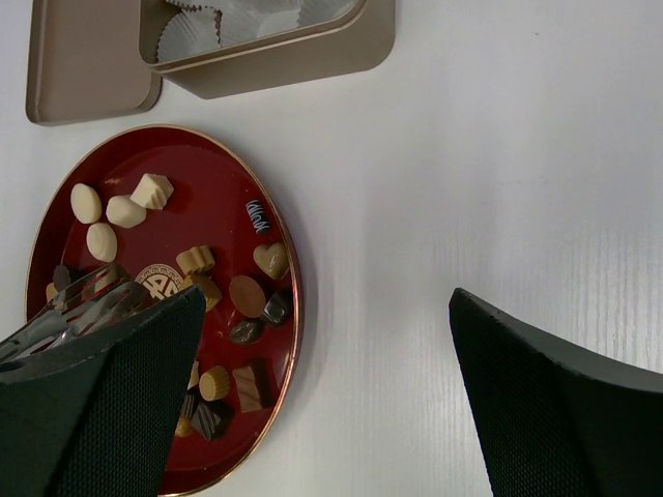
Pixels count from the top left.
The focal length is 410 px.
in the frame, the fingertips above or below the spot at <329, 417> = above
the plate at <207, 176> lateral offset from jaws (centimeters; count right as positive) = -10.3
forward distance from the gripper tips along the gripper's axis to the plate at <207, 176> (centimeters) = 18.1
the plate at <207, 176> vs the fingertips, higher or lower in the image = higher
